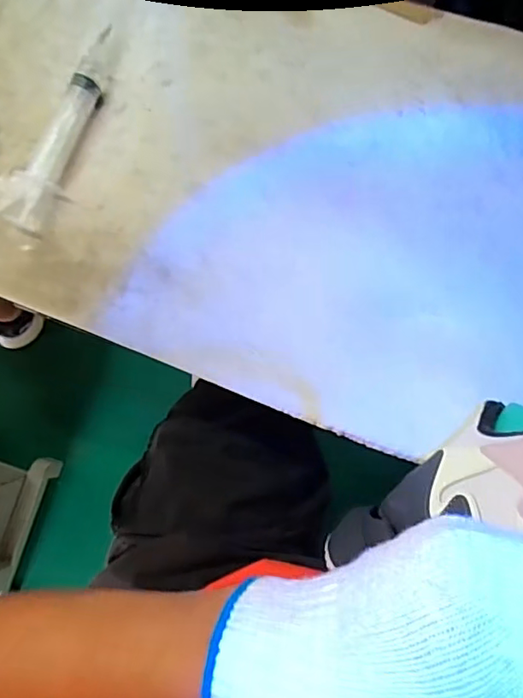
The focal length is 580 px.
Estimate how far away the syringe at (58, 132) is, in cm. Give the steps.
Opposite edges: (111, 25), (19, 230)
Real size ≈ 15.8 cm
Apparent size = √((111 − 19)² + (230 − 25)²) = 225 px
Depth = focal length × real size / apparent size = 580 × 15.8 / 225 = 40.7 cm
